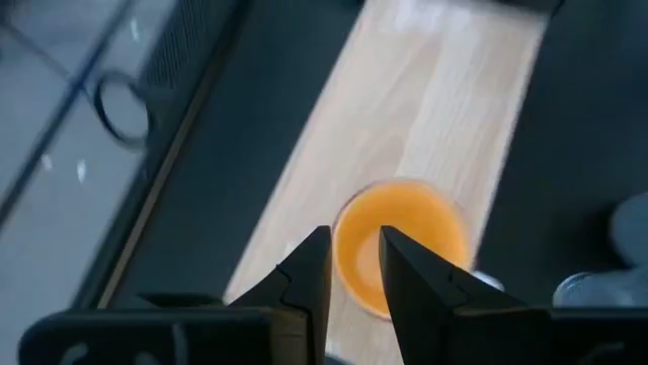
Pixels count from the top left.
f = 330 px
Do I correct left or right to get aligned with the mug at pixel (429, 221)?
I'd say right.
